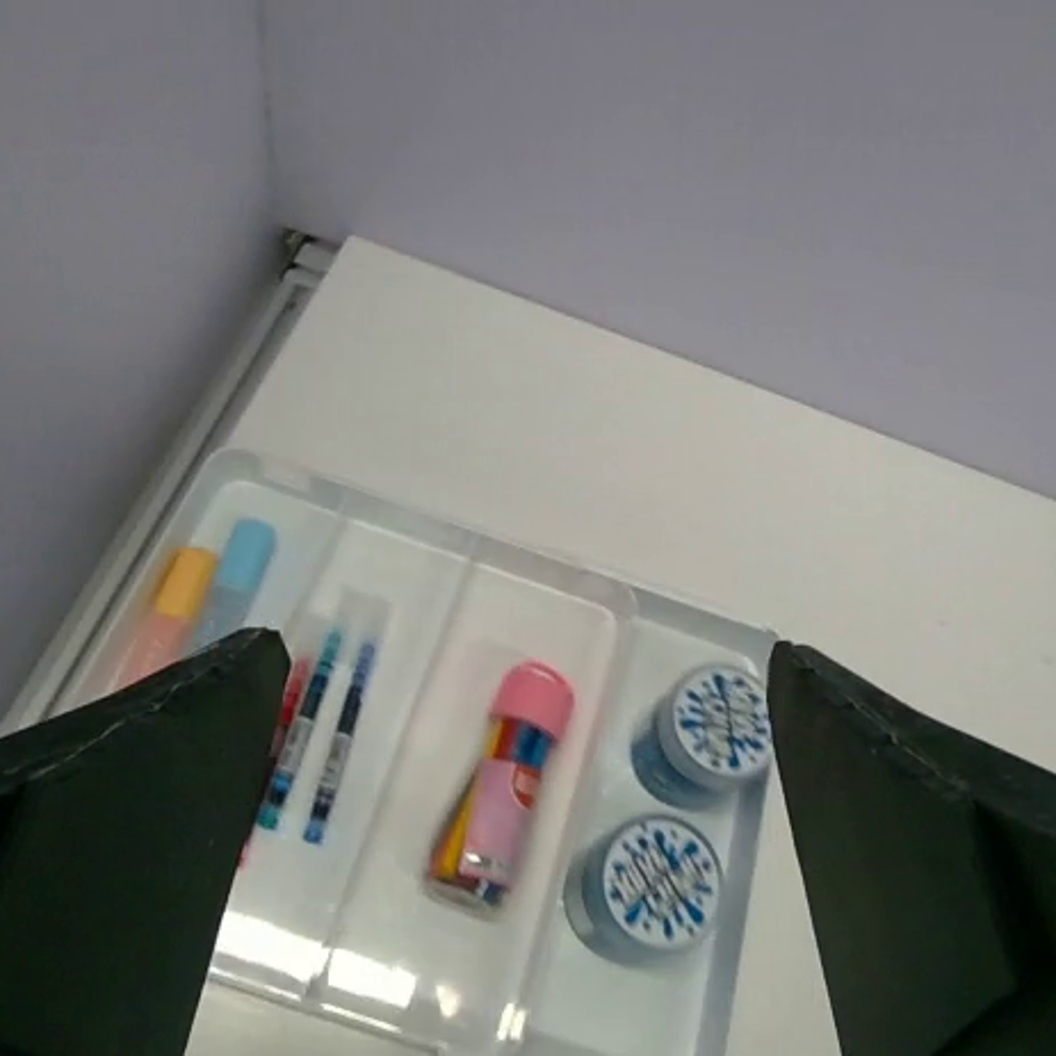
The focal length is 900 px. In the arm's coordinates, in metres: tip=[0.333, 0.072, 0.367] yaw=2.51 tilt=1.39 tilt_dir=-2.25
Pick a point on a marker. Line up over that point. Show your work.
Marker: at (299, 730)
Where the gripper would land: (392, 917)
Error right in the picture ≈ -0.058 m
Error up in the picture ≈ 0.090 m
Picture right, in the arm's axes = (cos(yaw), sin(yaw)) = (cos(2.51), sin(2.51)) = (-0.807, 0.590)
Picture up, in the arm's axes = (-sin(yaw), cos(yaw)) = (-0.590, -0.807)
Move = error right × picture right + error up × picture up = -0.058 × (-0.807, 0.590) + 0.090 × (-0.590, -0.807) = (-0.006, -0.107) m
New position = tip + move = (0.333, 0.072) + (-0.006, -0.107) = (0.327, -0.035) m
Length of the move = √((-0.006)² + (-0.107)²) = 0.107 m
Lined up to begin with (within 0.02 m)? 0.107 ≥ 0.02, so no
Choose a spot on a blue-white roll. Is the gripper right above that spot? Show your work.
Blue-white roll: at (705, 742)
Where the gripper would land: (392, 917)
Error right in the picture ≈ 0.149 m
Error up in the picture ≈ 0.081 m
Picture right, in the arm's axes = (cos(yaw), sin(yaw)) = (cos(2.51), sin(2.51)) = (-0.807, 0.590)
Picture up, in the arm's axes = (-sin(yaw), cos(yaw)) = (-0.590, -0.807)
Move = error right × picture right + error up × picture up = 0.149 × (-0.807, 0.590) + 0.081 × (-0.590, -0.807) = (-0.168, 0.023) m
New position = tip + move = (0.333, 0.072) + (-0.168, 0.023) = (0.165, 0.095) m
Length of the move = √((-0.168)² + 0.023²) = 0.170 m
Lined up (within 0.02 m)? 0.170 ≥ 0.02, so no
